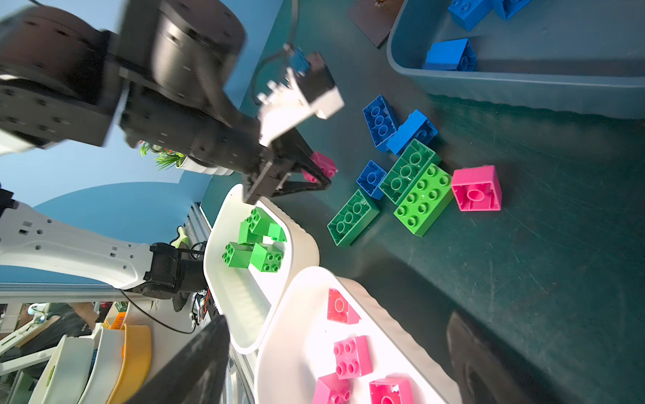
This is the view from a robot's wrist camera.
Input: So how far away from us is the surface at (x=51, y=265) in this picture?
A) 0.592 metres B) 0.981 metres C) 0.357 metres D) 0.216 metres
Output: C
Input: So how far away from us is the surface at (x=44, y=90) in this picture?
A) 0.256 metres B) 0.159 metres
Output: B
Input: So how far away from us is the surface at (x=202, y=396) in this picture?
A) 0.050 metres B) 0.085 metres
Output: B
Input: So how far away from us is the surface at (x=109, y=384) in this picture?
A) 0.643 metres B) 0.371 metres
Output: A
